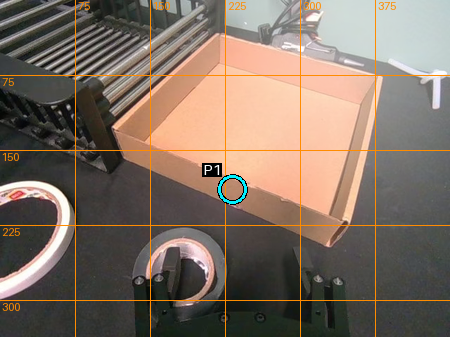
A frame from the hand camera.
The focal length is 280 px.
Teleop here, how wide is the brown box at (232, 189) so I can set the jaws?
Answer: The width across the brown box at (232, 189) works out to 7.9 inches.
